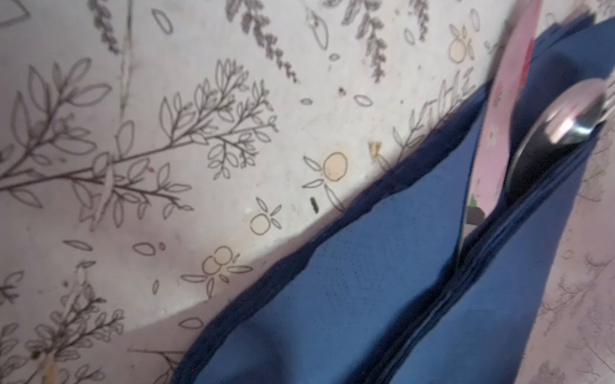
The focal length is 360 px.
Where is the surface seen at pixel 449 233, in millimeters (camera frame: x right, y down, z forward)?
(49, 15, 136)

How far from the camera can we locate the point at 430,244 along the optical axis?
0.427ft

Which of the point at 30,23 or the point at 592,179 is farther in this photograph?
the point at 592,179

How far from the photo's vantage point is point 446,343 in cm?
14.2

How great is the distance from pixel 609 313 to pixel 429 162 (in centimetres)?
22.3

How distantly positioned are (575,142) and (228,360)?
0.153 meters

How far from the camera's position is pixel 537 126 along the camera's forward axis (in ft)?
0.483

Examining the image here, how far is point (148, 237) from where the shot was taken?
3.09 inches

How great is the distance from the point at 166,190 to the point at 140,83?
0.022 metres

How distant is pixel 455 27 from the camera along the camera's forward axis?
4.87 inches

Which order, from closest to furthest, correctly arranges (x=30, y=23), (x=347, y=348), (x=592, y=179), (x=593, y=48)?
(x=30, y=23)
(x=347, y=348)
(x=593, y=48)
(x=592, y=179)

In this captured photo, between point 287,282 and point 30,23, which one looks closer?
point 30,23

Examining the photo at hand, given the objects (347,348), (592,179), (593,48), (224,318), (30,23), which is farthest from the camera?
(592,179)

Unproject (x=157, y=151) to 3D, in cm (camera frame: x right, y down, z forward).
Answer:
(-3.4, -0.8, 7.6)

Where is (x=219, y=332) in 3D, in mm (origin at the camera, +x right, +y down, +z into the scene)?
(-24, 35, 91)

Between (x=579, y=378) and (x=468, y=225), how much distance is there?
0.649ft

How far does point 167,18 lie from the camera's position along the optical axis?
0.074 meters

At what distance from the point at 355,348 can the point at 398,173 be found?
0.181 feet

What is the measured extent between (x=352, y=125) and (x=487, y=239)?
0.244ft

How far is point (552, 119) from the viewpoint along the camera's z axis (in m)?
0.148

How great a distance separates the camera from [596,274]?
0.234 metres

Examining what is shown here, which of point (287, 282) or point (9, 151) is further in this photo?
point (287, 282)

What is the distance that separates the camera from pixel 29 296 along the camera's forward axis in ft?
0.216
